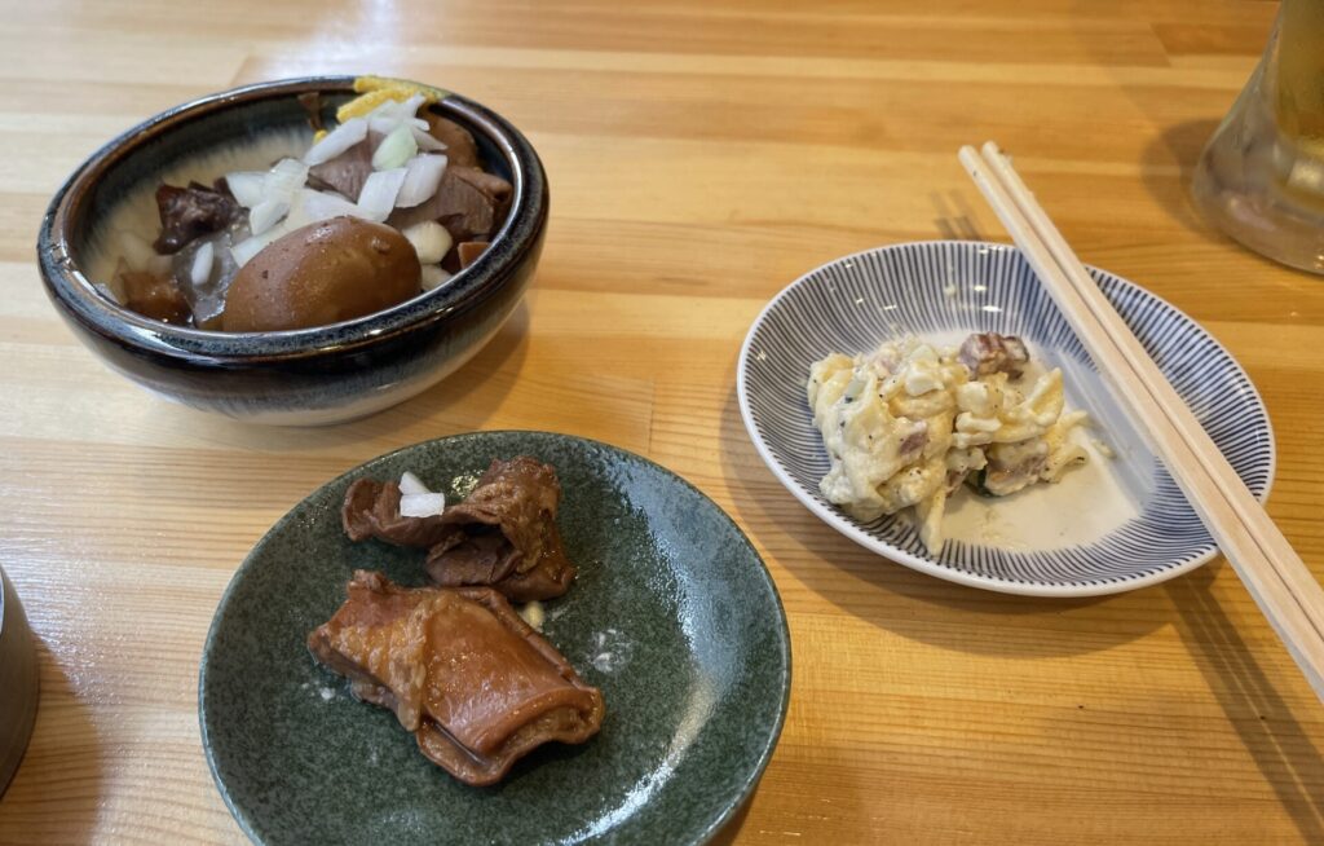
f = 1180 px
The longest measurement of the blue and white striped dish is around 0.143 metres.
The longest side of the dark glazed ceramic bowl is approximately 0.117 metres.
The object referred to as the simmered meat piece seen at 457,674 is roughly 0.059 metres long.
